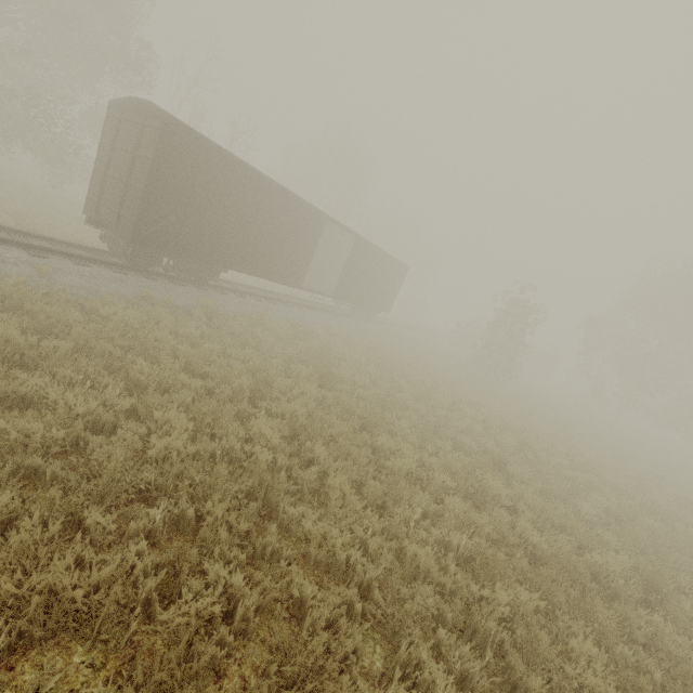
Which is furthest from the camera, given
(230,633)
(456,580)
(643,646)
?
(643,646)

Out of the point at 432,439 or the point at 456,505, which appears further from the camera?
the point at 432,439

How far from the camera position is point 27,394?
4.91m

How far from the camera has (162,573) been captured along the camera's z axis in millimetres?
3246

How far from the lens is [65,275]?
915 cm

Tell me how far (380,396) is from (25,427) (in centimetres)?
839

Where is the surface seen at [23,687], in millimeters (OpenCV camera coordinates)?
(-2274, 2396, 2438)

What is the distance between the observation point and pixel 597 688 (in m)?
3.62

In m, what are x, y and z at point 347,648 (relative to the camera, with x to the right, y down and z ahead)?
(0.01, 2.85, 3.28)

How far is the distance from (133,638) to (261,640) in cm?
112

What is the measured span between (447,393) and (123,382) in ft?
39.8

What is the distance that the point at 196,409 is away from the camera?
586 cm

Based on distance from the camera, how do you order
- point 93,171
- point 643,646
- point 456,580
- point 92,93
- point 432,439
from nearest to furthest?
point 456,580 < point 643,646 < point 432,439 < point 93,171 < point 92,93

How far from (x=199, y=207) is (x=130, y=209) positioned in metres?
1.97

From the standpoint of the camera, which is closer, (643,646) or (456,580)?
(456,580)

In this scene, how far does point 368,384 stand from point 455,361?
17.7m

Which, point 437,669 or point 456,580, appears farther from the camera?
point 456,580

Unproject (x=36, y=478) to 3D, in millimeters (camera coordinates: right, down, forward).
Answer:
(-3529, 1497, 3941)

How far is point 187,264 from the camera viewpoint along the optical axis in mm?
12062

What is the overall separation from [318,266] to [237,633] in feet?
68.4

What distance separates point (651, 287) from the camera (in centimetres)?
2897

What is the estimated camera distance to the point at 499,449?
31.5ft
